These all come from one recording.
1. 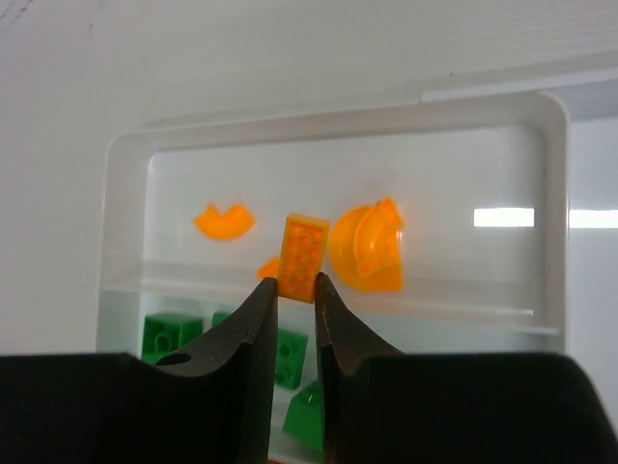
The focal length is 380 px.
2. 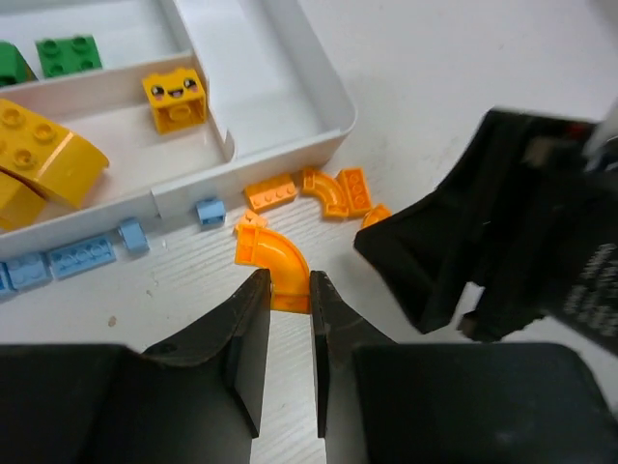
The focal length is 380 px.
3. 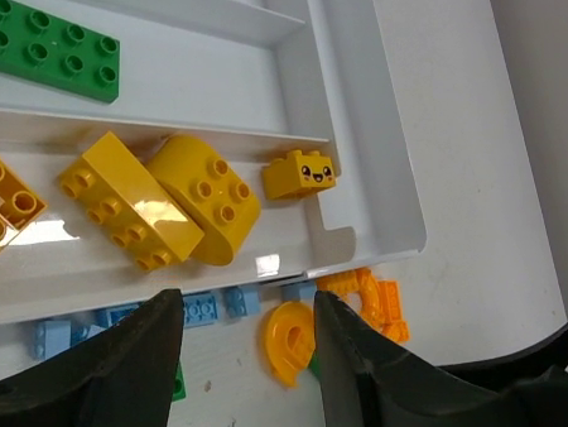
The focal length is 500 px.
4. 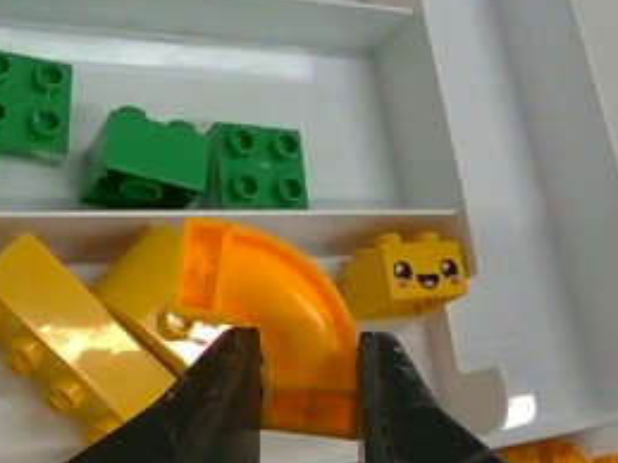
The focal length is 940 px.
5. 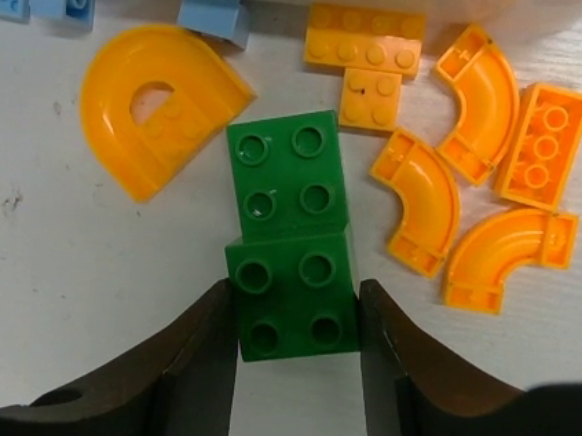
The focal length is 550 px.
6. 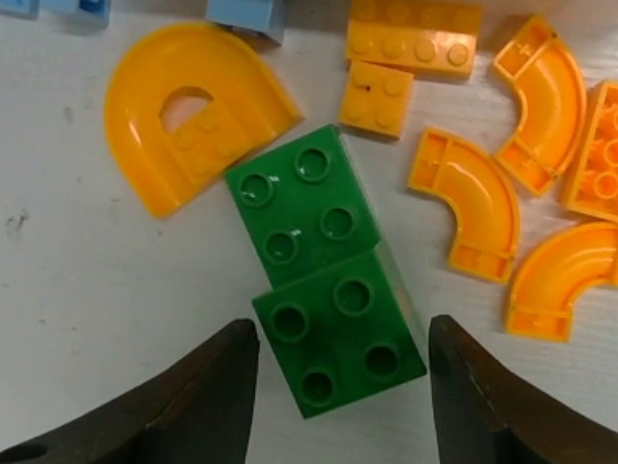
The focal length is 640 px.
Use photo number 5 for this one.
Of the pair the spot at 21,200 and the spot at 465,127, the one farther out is the spot at 21,200.
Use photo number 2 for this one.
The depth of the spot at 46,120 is 19.1 cm.
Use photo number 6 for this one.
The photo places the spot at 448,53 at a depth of 15.1 cm.
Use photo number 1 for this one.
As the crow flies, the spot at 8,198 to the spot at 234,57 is 25.3 cm.
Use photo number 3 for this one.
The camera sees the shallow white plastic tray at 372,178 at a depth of 38.5 cm.
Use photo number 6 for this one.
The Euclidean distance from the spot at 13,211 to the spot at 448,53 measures 12.9 cm.
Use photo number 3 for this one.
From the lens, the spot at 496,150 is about 59.8 cm away.
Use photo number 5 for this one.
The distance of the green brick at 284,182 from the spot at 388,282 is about 4.5 cm.
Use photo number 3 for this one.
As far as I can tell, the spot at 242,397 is 26.9 cm from the camera.
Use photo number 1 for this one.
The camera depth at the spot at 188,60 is 27.7 cm.
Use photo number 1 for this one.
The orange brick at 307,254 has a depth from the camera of 14.4 cm.
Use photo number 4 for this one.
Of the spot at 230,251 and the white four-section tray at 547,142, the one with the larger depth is the white four-section tray at 547,142.
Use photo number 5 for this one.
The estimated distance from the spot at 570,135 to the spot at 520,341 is 6.3 cm.
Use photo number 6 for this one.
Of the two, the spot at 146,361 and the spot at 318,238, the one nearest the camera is the spot at 318,238.
